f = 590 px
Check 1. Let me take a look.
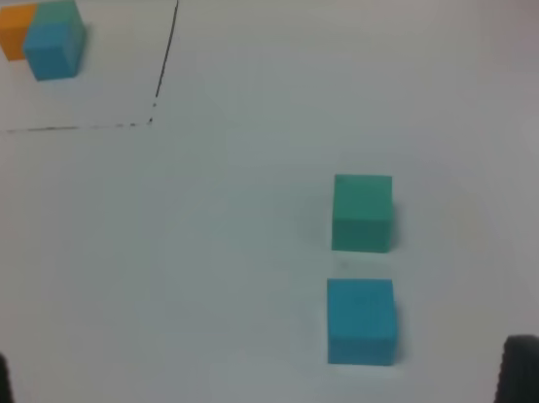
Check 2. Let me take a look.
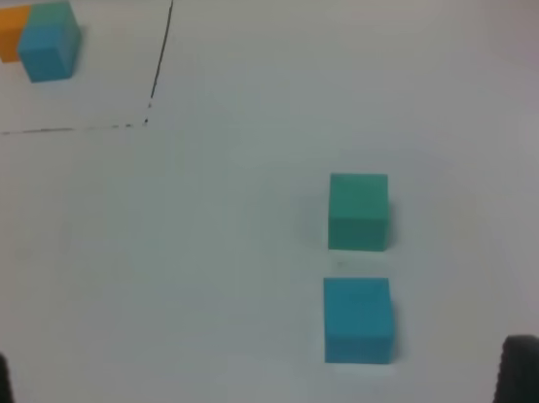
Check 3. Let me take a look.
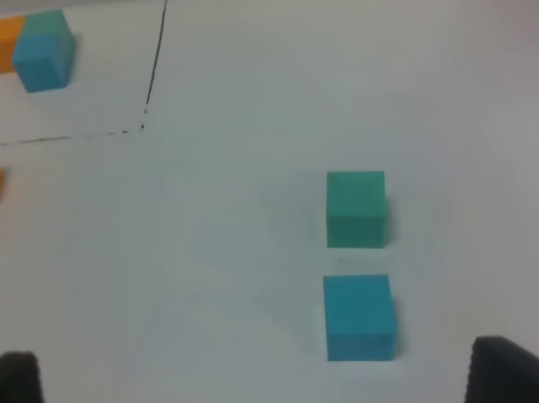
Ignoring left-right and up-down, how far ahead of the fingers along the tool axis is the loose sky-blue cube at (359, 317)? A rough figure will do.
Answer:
8 inches
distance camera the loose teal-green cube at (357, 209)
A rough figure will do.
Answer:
16 inches
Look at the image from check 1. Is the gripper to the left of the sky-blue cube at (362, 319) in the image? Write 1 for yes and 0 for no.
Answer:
1
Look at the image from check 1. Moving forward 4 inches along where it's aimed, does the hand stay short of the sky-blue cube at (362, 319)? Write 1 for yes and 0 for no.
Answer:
1
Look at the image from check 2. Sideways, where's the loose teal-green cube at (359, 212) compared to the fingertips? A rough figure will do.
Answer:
Right 4 inches
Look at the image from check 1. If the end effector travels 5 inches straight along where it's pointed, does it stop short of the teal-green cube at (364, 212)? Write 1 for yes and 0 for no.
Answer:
1
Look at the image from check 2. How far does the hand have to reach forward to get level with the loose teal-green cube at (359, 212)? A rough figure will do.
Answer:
11 inches
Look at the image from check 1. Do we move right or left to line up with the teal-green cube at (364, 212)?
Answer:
Right
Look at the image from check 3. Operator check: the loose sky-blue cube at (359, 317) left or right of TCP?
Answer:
Right
